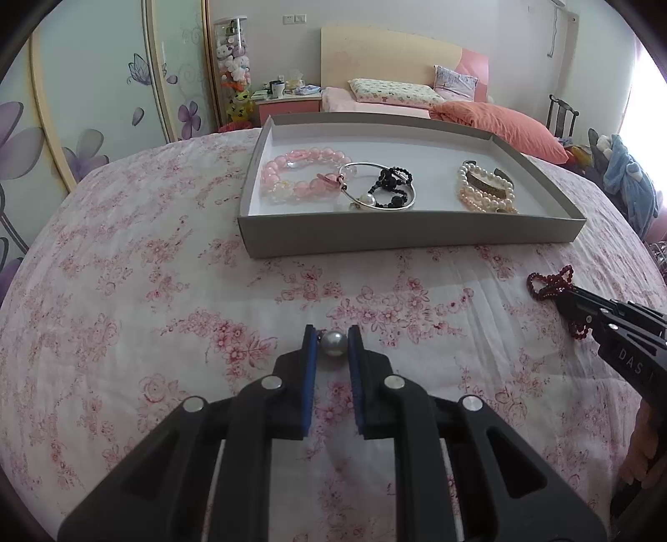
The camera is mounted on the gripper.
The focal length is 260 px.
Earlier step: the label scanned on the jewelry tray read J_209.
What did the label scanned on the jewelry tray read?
J_209

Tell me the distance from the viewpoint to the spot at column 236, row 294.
144 mm

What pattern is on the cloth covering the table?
The cloth has a reddish-pink floral pattern on a pale background.

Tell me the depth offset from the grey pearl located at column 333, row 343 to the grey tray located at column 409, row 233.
37 mm

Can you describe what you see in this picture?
Black gripper jaws are around a small shiny bead on a flowery tablecloth, with a shallow tray of bracelets behind it, another gripper held by a hand at the right, and a bed in the background.

